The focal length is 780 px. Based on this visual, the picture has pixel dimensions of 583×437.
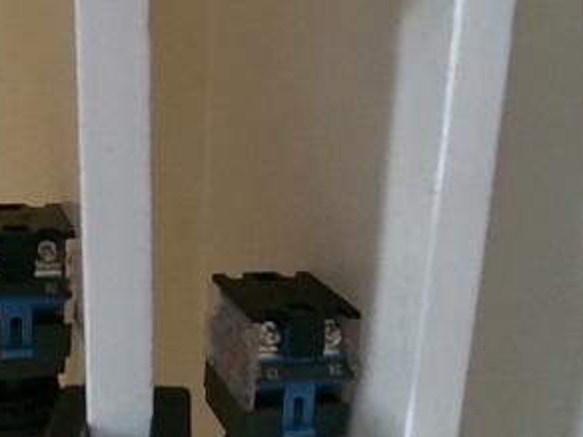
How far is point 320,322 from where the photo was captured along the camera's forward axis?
194 mm

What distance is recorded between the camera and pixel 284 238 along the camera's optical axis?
0.229 meters

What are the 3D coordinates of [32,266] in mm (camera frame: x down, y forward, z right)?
(12, 187, -64)

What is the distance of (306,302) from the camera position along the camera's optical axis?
0.199m

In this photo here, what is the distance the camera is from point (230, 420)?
20.6 cm

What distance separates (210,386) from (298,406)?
30 millimetres

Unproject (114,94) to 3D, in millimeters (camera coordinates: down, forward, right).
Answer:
(-19, 114, -27)

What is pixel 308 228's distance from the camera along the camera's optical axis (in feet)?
0.701

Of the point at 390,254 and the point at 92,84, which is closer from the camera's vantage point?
the point at 92,84

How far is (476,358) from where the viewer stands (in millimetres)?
251

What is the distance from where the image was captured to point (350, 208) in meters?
0.189

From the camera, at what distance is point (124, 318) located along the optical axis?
12.9 centimetres

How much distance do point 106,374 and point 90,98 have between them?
4.8 cm

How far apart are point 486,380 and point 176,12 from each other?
0.518 ft

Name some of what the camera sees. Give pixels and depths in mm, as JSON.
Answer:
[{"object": "button", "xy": [12, 320], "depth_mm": 186}]

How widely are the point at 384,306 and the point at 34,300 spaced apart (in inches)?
3.25

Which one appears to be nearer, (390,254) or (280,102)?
(390,254)

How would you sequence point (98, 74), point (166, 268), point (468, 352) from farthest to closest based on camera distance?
1. point (166, 268)
2. point (468, 352)
3. point (98, 74)
